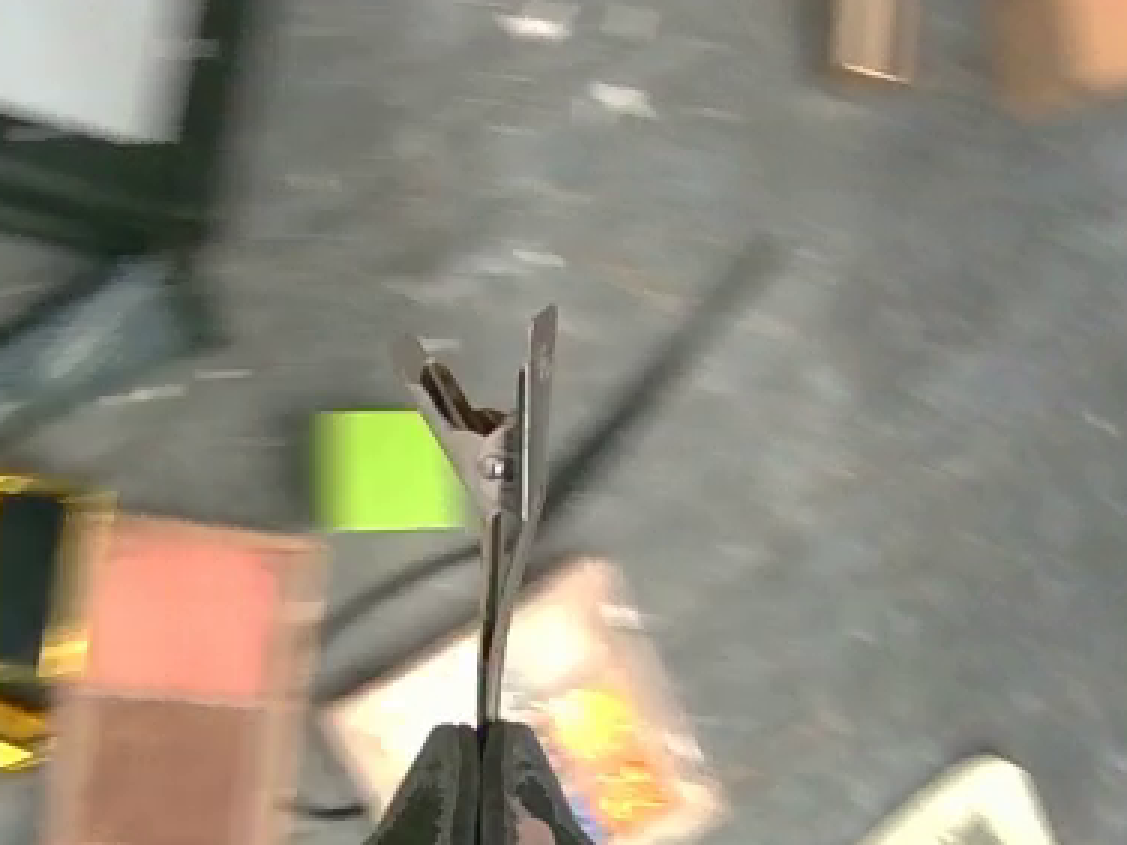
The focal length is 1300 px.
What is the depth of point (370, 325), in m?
0.28
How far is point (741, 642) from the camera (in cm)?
31.7
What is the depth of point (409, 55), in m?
0.28
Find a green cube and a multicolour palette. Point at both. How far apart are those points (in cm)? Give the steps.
Green cube: at (385, 477), depth ≈ 26.1 cm
Multicolour palette: at (208, 594), depth ≈ 26.8 cm
Difference across the image ≈ 4.4 cm
Depth difference = 26.8 - 26.1 = 0.7 cm
Straight-line distance = √(difference across the image² + depth difference²) = √(4.4² + 0.7²) = 4.5 cm
